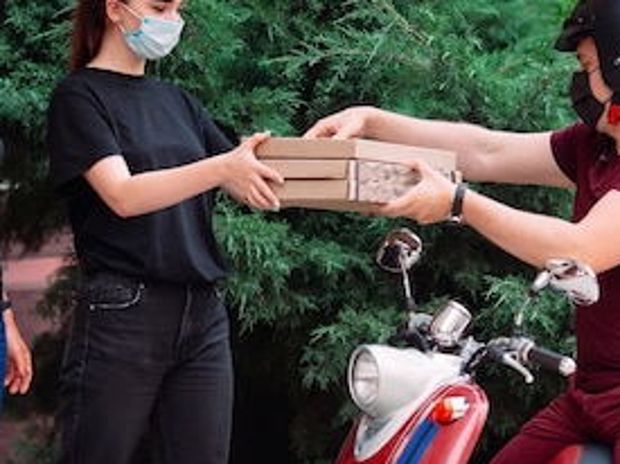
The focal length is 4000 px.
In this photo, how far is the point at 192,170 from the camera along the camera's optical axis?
919 centimetres

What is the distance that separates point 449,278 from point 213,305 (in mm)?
1341

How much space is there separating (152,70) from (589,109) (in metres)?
1.82

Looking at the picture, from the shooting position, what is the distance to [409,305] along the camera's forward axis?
369 inches

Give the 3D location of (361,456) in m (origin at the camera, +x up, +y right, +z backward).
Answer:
(-0.52, 0.12, -9.30)

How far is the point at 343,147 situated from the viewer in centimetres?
879

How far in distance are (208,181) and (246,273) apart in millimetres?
1468

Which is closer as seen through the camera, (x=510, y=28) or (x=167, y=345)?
(x=167, y=345)

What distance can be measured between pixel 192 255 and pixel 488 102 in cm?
145

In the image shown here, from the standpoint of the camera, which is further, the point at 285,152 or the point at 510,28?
the point at 510,28

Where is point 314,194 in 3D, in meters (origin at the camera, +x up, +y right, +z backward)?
(0.08, 0.01, -8.87)

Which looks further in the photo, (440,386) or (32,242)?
(32,242)

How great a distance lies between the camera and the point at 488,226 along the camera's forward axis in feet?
29.4

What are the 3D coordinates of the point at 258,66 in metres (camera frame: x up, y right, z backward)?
(0.46, -0.15, -11.23)

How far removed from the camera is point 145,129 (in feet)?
31.9

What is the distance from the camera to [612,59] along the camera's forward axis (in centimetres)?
927

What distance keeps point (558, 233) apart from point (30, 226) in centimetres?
373

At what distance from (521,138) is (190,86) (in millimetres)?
1318

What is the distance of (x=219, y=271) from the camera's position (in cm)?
993

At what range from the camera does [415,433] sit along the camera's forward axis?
9129 mm

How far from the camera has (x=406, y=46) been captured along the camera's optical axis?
10.8 m
